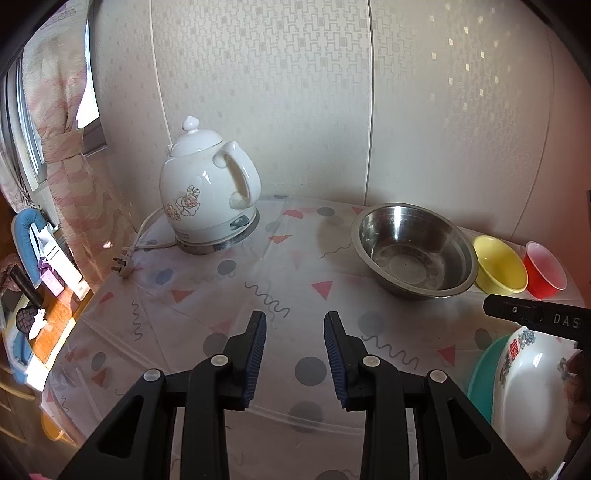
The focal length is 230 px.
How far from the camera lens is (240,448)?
145 mm

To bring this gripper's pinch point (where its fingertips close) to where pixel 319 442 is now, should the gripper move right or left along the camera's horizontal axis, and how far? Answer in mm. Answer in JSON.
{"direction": "right", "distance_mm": 23}

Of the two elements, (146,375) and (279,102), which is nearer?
(146,375)

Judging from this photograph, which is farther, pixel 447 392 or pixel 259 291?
pixel 259 291

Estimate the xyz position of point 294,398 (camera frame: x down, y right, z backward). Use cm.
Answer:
(13.0, 0.0, -18.2)

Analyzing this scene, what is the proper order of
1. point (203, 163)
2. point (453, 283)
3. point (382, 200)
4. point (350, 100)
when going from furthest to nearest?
point (382, 200) → point (350, 100) → point (203, 163) → point (453, 283)

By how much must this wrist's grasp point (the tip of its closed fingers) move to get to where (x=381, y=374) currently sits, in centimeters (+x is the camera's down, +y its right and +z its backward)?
(0.6, 3.1, 6.2)

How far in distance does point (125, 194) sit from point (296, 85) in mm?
554

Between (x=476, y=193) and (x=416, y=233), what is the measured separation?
0.193 m

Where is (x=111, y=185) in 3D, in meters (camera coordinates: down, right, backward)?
(-0.219, -0.553, -0.496)

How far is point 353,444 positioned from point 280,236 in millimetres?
294

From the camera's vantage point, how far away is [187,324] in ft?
0.796

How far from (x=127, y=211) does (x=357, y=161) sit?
658mm

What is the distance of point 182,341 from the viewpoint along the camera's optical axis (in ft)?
0.742

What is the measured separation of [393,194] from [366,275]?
7.69 inches

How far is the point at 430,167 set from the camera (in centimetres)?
32.7

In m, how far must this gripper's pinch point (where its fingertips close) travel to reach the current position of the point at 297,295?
0.139

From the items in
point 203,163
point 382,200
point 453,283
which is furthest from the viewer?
point 382,200

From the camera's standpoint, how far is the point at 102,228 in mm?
367

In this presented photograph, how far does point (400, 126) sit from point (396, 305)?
0.279 metres

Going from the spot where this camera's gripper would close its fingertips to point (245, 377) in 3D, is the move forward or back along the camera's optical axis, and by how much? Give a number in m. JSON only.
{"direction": "back", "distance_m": 0.058}

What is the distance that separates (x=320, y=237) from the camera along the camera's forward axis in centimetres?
34.4

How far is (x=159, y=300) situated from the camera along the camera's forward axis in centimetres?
27.0

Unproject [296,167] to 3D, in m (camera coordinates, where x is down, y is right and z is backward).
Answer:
(-0.165, 0.004, -0.393)

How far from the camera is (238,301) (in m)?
0.266

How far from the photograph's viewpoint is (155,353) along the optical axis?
213mm

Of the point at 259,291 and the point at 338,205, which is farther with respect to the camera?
the point at 338,205
